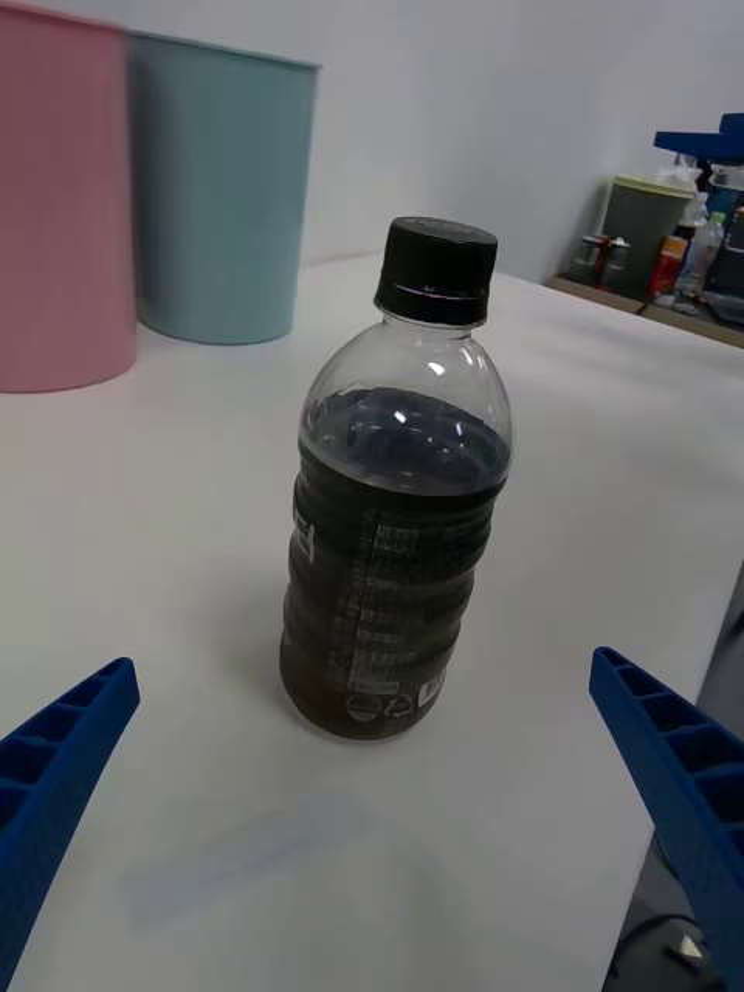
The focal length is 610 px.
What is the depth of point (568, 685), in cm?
27.5
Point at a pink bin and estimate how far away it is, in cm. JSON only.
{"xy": [53, 203], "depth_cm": 37.6}
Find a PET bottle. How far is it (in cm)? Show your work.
Pixel: (396, 512)
Edge pixels: (298, 470), (501, 488)
Size in pixels = √((501 − 298)² + (488 − 470)²) = 204 px
True size ≈ 6.4 cm
Distance = focal length × true size ÷ size in pixels = 610 × 6.4 ÷ 204 = 19.1 cm
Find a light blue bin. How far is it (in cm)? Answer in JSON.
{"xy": [217, 194], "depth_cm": 48.2}
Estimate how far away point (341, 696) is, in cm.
22.2
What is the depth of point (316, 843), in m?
0.201
